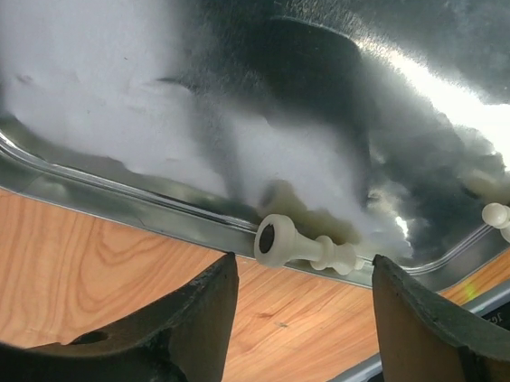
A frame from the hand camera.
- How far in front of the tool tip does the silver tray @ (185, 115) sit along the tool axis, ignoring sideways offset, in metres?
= 0.014
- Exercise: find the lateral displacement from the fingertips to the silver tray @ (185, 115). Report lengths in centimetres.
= 3.4 to the left
